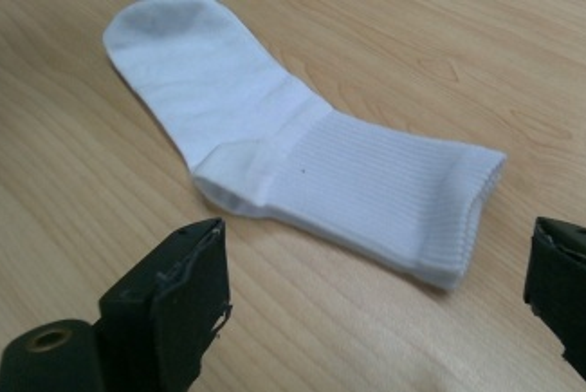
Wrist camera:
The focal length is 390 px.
<question>Set the gripper width for the cuff near (449, 217): how wide is it?</question>
<answer>0.9 inches</answer>
